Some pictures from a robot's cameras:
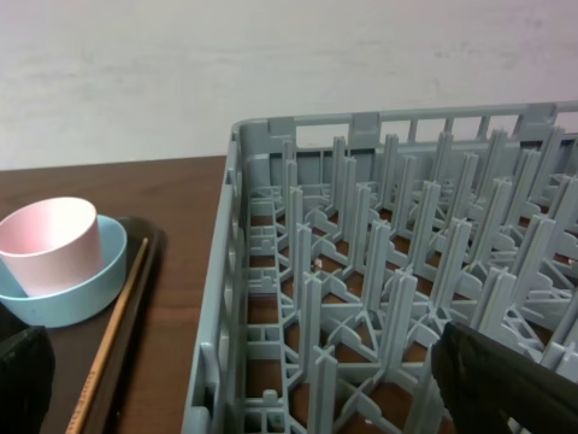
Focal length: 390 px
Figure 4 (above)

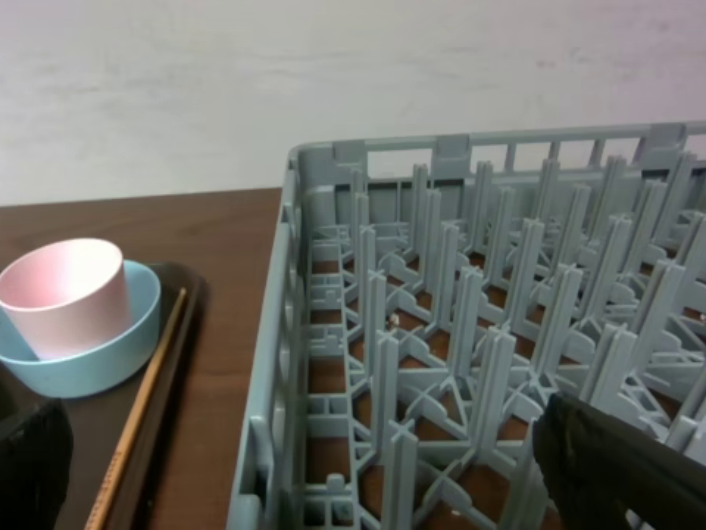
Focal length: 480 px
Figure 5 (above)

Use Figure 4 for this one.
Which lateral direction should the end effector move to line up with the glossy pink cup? left
